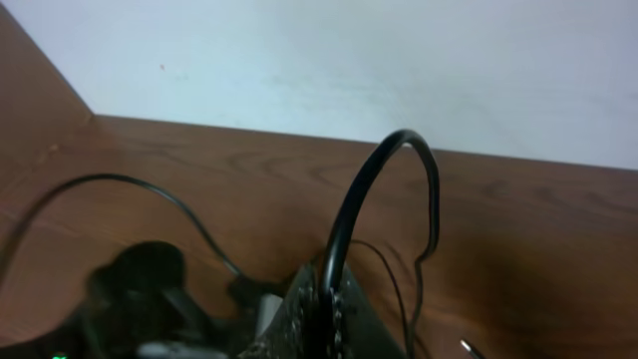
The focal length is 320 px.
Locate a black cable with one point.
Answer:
(348, 215)

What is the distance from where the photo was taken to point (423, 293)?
48.9cm

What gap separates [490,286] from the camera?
1.582ft

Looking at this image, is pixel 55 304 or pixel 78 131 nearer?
pixel 55 304

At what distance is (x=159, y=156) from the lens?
77.6 cm

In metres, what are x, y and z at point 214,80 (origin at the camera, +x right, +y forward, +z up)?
(-0.218, 0.696, 0.211)

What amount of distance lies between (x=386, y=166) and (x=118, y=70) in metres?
0.66

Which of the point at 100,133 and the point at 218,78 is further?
the point at 100,133

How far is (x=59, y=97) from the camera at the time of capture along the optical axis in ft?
2.73

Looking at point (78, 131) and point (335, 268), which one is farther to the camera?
point (78, 131)

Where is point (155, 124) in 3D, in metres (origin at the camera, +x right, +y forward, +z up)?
(-0.429, 0.858, 0.144)

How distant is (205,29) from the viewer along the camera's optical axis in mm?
602

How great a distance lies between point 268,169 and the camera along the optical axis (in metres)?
0.70

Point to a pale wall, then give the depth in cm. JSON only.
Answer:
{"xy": [348, 60], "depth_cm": 56.7}

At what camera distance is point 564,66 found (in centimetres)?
47.1

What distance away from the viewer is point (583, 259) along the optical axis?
48.8 centimetres

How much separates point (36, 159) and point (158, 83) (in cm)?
37.9

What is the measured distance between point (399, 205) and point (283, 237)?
219 millimetres
